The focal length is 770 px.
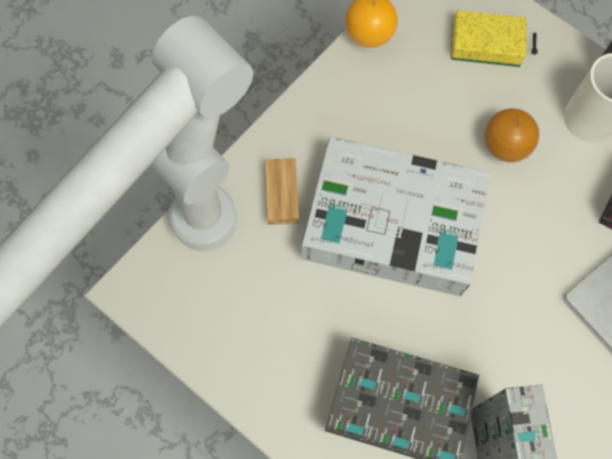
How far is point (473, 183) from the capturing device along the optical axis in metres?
0.967

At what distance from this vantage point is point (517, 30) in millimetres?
1079

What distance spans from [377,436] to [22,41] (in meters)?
1.520

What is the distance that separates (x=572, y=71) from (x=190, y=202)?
0.601m

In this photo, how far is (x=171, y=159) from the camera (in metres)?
0.802

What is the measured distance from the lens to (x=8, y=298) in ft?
2.178

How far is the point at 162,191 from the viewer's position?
1.811 meters

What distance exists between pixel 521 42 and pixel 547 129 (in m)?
0.128

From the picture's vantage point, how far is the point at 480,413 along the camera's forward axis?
34.39 inches

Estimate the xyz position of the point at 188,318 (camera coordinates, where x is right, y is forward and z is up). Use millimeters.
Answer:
(-145, 961, -111)

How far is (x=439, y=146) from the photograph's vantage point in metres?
1.048

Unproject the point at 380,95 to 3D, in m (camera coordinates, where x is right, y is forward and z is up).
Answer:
(0.104, 1.074, 0.188)

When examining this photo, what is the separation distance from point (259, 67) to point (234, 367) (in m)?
1.145

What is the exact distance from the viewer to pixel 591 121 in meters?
1.009

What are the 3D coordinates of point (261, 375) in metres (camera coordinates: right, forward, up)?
(-0.054, 0.937, -0.177)

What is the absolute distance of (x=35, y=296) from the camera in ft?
5.642

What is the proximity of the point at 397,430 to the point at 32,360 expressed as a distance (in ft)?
3.509

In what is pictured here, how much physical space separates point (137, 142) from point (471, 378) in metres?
0.460
